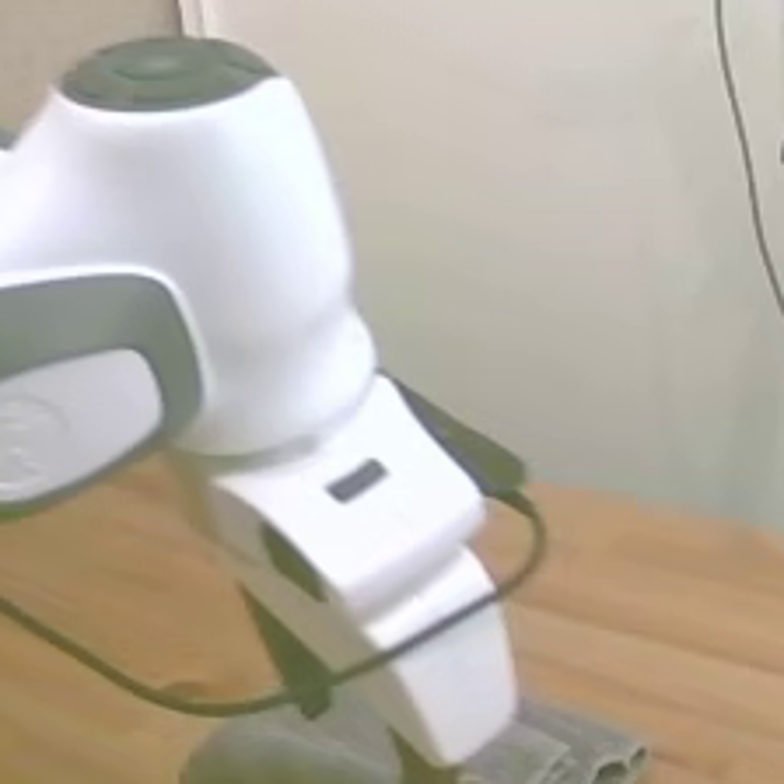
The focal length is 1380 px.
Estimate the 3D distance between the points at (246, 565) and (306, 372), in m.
0.146
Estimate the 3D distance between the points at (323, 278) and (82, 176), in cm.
8.8
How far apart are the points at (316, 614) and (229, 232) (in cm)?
17.8
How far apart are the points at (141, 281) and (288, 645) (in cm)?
26.1
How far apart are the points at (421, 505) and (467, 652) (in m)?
0.054
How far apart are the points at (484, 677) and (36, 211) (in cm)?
22.2
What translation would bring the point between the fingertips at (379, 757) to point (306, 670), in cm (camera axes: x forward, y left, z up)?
1.5, 3.3, 3.4
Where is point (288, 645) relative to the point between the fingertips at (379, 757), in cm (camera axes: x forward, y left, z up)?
0.4, 4.1, 4.9
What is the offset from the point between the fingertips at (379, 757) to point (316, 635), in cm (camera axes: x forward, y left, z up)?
-7.3, 2.9, 7.6
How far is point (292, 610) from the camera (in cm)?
55.3
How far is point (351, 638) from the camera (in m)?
0.507
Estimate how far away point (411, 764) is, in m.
0.541
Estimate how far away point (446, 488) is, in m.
0.468
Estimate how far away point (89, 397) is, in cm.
42.0
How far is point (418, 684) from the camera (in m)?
0.462
